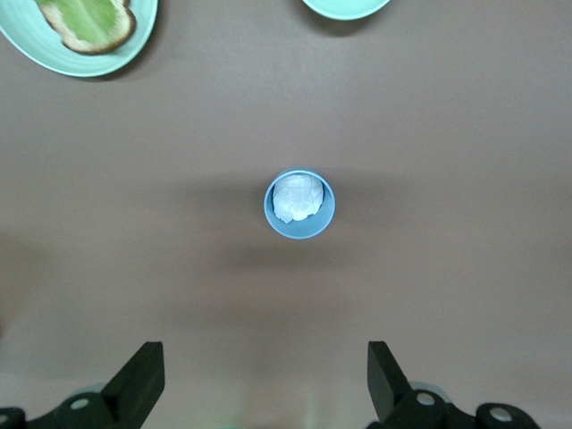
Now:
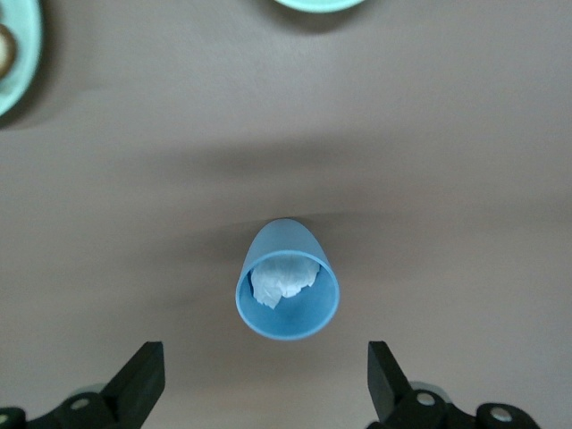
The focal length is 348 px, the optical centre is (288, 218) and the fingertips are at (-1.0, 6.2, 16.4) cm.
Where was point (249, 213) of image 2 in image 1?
[275, 160]
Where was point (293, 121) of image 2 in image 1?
[315, 96]
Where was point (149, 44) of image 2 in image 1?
[222, 31]
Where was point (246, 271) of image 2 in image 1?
[271, 187]
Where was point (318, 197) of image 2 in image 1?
[328, 154]
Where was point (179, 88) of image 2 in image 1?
[238, 63]
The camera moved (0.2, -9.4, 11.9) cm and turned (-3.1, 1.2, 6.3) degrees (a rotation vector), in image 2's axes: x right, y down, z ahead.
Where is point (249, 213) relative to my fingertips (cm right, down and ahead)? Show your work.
Match in image 1: (275, 160)
Lens distortion: small
Without the rotation = (275, 160) rotated by (3.1, -1.2, -6.3) degrees = (260, 143)
Shift in y = 143 − 213 = -70 px
Pixels from centre = 143 − 218 = -75 px
Depth = (focal length × move down − pixels from centre × move ahead) ÷ shift = (348 × (-9.4) − (-75) × 11.9) ÷ (-70) = (-3271.2 − (-892.5)) ÷ (-70) = -2378.7 ÷ (-70) = 34.0 cm
Right of the camera = (x − centre x) × depth ÷ focal length = (249 − 288) × 34.0 ÷ 348 = -3.8 cm
Down from the camera = (y − centre y) × depth ÷ focal length = (213 − 218) × 34.0 ÷ 348 = -0.5 cm
From the fingertips = (right, down, depth) − fingertips = (-3.8, -0.5, 34.0) − (-1.0, 6.2, 16.4) = (-2.8, -6.7, 17.6) cm
Between the fingers? no
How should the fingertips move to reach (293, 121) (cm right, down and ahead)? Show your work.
Match in image 1: (315, 96)
Lens distortion: small
Without the rotation = (315, 96) rotated by (3.1, -1.2, -6.3) degrees = (293, 73)
Shift in y = 73 − 121 = -48 px
Pixels from centre = 73 − 218 = -145 px
Depth = (focal length × move down − pixels from centre × move ahead) ÷ shift = (348 × (-9.4) − (-145) × 11.9) ÷ (-48) = (-3271.2 − (-1725.5)) ÷ (-48) = -1545.7 ÷ (-48) = 32.2 cm
Right of the camera = (x − centre x) × depth ÷ focal length = (293 − 288) × 32.2 ÷ 348 = 0.5 cm
Down from the camera = (y − centre y) × depth ÷ focal length = (121 − 218) × 32.2 ÷ 348 = -9.0 cm
From the fingertips = (right, down, depth) − fingertips = (0.5, -9.0, 32.2) − (-1.0, 6.2, 16.4) = (1.5, -15.2, 15.8) cm
Between the fingers? no
